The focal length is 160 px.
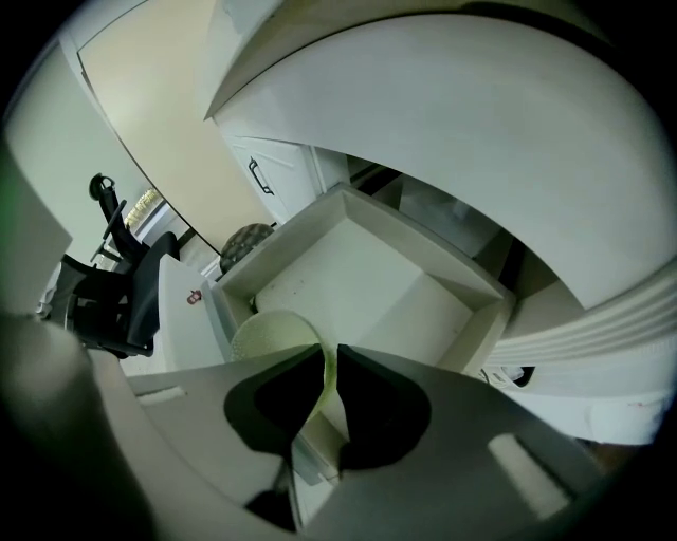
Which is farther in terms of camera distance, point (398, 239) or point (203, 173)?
point (203, 173)

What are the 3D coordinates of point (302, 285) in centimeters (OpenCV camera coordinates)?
(-4.8, 2.7, 22.2)

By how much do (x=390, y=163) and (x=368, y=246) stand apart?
128mm

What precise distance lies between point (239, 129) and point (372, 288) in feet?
1.51

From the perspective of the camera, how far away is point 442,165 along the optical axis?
2.89 inches

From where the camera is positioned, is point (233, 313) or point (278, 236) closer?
point (233, 313)

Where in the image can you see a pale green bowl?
(272, 328)

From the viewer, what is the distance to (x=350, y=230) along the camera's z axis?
0.775 ft

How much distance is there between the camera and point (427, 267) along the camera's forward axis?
0.578 ft

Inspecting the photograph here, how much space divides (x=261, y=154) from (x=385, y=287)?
1.199ft

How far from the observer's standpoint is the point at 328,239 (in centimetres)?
24.0

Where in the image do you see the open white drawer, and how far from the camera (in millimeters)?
(359, 275), 209 millimeters

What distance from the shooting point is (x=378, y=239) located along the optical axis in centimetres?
21.9

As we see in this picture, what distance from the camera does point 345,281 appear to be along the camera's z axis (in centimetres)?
21.0

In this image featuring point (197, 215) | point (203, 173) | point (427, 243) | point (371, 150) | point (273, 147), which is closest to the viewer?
point (371, 150)

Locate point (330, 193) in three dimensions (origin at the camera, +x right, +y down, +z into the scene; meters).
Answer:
(-0.008, -0.103, 0.214)

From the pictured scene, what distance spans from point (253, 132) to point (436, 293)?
0.41 meters

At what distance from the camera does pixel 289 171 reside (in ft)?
0.82

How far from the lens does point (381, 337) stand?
6.90 inches
